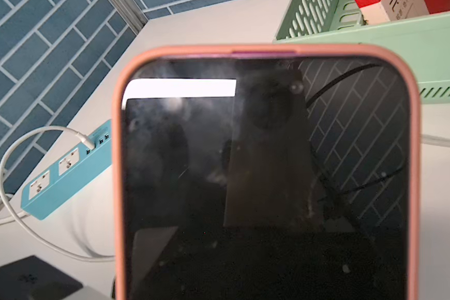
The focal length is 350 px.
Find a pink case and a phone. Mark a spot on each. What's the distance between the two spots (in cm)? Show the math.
Pink case: pixel (195, 50), depth: about 7.9 cm
Phone: pixel (268, 138), depth: about 8.0 cm
Difference in the image plane: about 2.5 cm
Depth difference = 8.0 - 7.9 = 0.1 cm
Total distance = sqrt(difference in the image plane^2 + depth difference^2) = sqrt(2.5^2 + 0.1^2) = 2.5 cm
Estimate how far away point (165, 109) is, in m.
0.079
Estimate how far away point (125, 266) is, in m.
0.084
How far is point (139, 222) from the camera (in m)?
0.082
